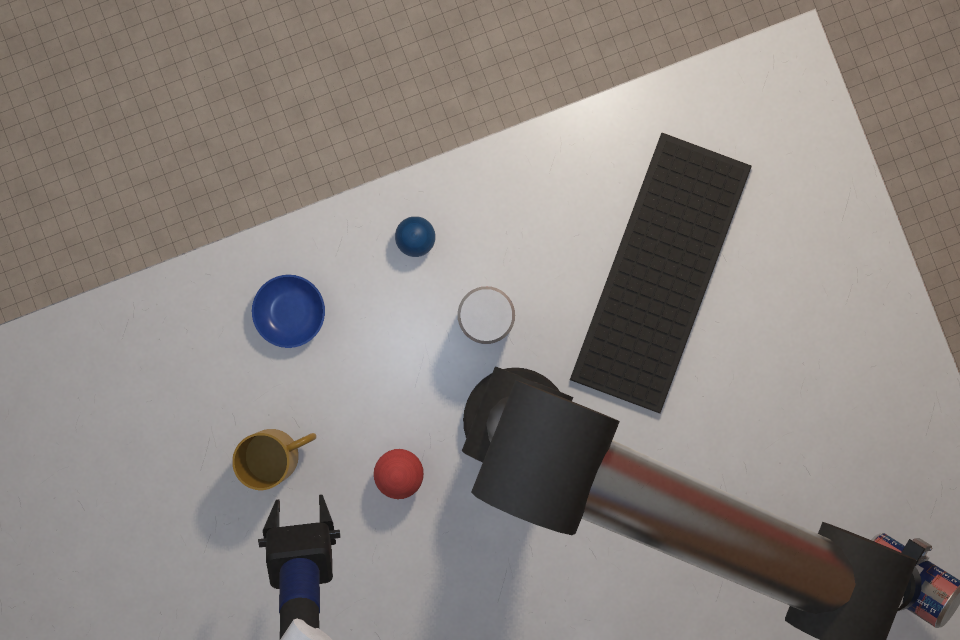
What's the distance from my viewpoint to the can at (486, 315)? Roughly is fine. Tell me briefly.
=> I'd estimate 5 feet.
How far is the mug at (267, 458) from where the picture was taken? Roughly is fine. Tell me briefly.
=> 6 feet from the camera.
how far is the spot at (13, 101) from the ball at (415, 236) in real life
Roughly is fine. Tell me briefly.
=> approx 5 feet
